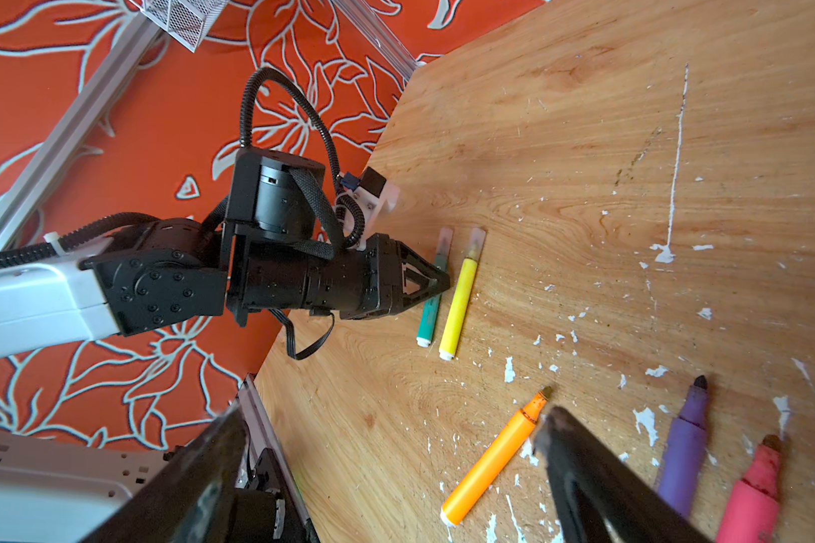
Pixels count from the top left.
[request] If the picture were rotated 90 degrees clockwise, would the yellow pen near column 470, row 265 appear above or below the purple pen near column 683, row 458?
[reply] Above.
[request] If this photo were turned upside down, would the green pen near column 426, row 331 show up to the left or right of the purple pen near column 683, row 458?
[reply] Right.
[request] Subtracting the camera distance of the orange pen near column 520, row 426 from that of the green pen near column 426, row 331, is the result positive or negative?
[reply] Positive.
